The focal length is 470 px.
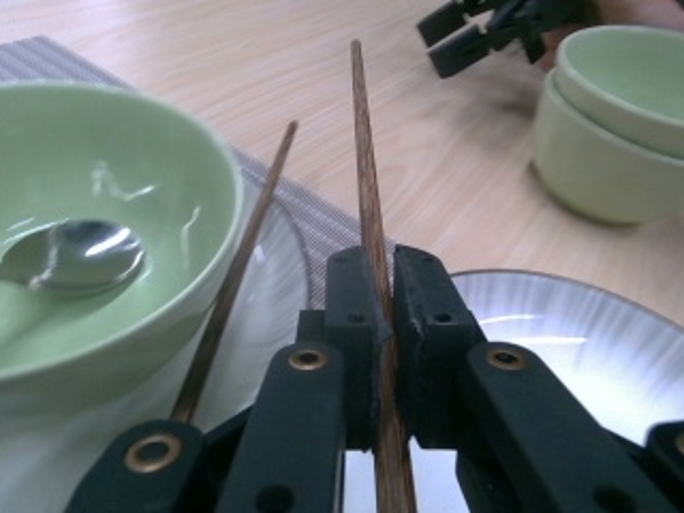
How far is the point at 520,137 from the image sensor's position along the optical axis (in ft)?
1.194

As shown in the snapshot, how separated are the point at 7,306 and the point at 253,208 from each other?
12.0 centimetres

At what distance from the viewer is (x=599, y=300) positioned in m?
0.189

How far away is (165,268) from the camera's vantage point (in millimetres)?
197

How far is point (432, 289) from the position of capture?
0.289ft

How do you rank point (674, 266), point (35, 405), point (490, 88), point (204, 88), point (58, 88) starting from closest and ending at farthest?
point (35, 405), point (58, 88), point (674, 266), point (204, 88), point (490, 88)

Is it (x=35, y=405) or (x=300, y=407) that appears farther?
(x=35, y=405)

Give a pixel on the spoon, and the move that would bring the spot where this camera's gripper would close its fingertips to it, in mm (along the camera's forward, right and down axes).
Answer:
(75, 255), offset (63, -111, -8)

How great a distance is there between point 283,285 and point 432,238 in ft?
0.306

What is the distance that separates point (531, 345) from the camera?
19.4cm

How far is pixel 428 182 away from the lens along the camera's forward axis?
0.299 meters

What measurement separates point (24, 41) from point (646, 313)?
16.70 inches

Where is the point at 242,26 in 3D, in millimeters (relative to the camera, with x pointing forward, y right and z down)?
(418, -90, -209)

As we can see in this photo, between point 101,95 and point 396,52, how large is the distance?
33.0 centimetres

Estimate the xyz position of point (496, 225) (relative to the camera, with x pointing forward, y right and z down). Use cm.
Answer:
(28.0, 9.3, -1.9)

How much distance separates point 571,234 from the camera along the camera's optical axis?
0.943 ft

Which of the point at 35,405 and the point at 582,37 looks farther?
the point at 582,37

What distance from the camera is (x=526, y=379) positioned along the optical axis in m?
0.065
